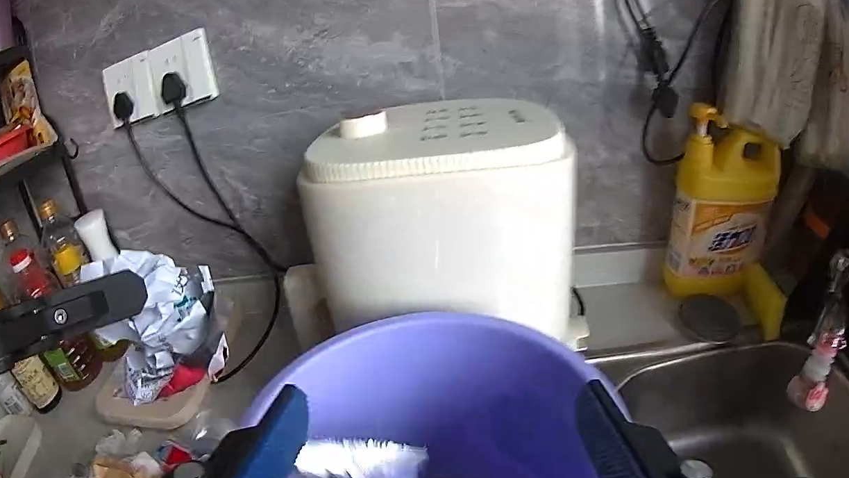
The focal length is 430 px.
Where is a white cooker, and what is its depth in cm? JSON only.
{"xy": [441, 211], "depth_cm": 25.1}
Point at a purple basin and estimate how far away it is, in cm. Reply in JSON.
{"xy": [371, 352], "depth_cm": 25.6}
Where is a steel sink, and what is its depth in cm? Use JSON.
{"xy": [752, 422], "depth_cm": 44.3}
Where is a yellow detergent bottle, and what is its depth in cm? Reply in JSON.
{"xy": [719, 205], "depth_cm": 40.3}
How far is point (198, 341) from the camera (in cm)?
14.0
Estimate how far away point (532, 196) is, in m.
0.253
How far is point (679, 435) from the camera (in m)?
0.461
